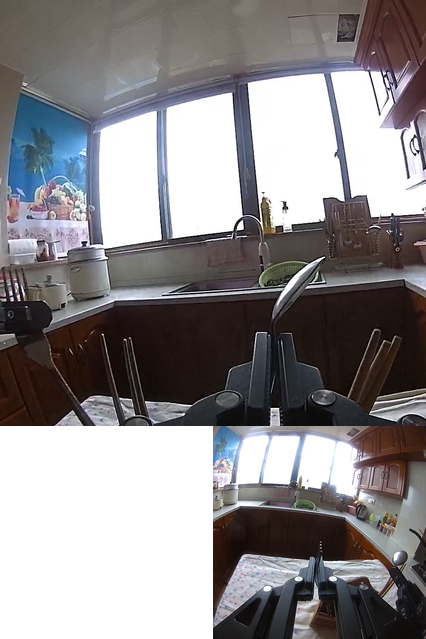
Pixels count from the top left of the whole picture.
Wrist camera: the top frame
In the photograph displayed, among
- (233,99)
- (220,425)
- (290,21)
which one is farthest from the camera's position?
(233,99)

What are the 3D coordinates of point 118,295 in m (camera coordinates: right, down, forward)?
(-0.568, 0.461, 1.626)

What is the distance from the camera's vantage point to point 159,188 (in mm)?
2287

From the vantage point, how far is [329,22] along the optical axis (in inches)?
56.28

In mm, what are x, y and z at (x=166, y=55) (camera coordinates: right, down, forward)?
(-358, -1082, 1798)

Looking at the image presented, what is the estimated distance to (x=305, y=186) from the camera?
1.938 m

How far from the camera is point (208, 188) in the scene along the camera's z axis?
7.152 feet

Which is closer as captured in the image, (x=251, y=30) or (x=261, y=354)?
(x=261, y=354)

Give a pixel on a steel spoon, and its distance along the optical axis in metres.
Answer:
[295,288], 0.117 metres

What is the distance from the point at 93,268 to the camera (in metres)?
1.620

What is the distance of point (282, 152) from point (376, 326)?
4.478 ft

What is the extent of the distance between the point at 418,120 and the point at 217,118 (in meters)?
1.430

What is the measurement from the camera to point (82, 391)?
42.07 inches

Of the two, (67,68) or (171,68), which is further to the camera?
(171,68)

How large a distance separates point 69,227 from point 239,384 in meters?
2.354

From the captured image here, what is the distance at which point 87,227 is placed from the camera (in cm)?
234.7

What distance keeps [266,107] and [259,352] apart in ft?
7.248

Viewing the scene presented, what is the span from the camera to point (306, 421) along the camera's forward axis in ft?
0.203
